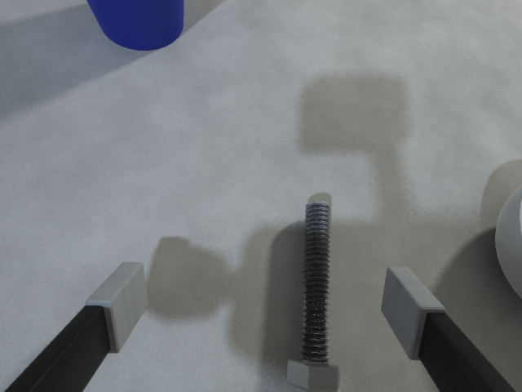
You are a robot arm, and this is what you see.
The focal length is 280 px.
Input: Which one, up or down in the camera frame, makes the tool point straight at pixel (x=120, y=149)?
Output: up
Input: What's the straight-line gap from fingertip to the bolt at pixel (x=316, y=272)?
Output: roughly 1 inch
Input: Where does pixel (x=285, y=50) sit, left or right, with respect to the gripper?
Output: right
